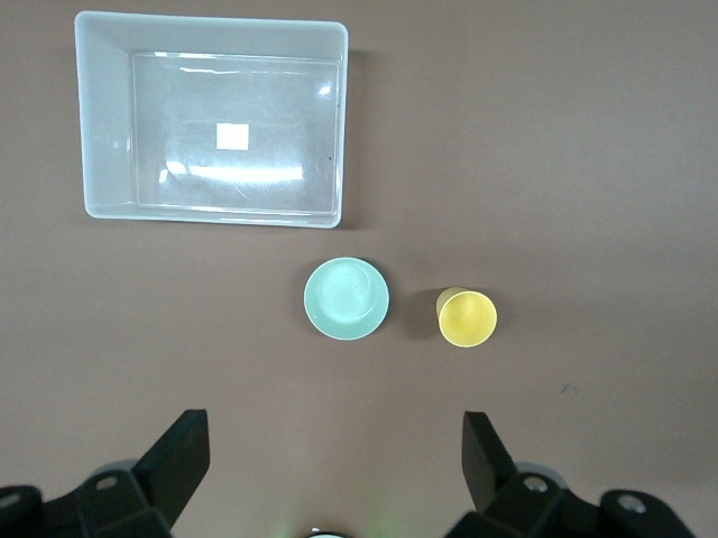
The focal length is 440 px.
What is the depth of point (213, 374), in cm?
67.7
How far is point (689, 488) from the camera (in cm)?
70.9
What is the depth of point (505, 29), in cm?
59.6
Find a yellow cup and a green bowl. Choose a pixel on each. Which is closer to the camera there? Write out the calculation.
Yellow cup: at (465, 311), depth ≈ 58.3 cm
Green bowl: at (344, 291), depth ≈ 65.6 cm
Depths: 58.3 < 65.6
Closer: yellow cup
